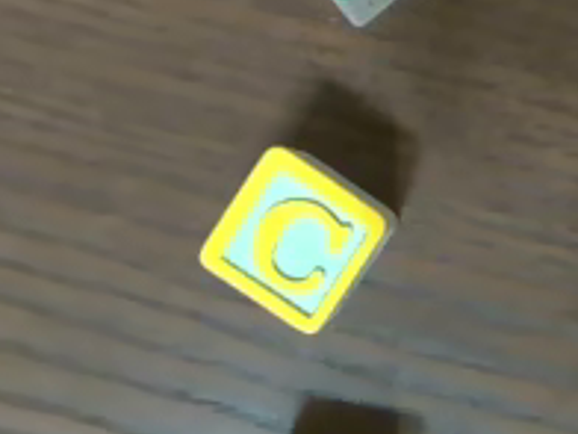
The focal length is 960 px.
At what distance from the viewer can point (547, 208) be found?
0.223 meters

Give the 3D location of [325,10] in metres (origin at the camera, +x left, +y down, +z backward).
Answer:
(-0.010, -0.048, -0.233)

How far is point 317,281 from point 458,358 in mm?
47

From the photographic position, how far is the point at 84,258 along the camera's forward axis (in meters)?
0.245

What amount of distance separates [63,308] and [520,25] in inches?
5.06

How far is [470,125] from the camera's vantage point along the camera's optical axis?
22.6cm

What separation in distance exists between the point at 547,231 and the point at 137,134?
0.327 ft

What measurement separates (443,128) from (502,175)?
0.018 meters

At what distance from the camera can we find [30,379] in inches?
9.76

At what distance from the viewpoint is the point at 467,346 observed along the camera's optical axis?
0.746 feet

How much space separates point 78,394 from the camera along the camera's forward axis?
0.807ft

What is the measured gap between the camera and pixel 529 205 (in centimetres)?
22.4

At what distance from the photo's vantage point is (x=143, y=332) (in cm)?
24.2

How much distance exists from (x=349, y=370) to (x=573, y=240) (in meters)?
0.063

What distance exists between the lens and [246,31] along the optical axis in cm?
23.6

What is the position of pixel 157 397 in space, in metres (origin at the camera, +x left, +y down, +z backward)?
(0.031, 0.044, -0.242)

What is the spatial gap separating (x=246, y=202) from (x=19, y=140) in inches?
2.73

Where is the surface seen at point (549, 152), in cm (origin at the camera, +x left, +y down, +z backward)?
(-6.2, -1.6, -22.3)
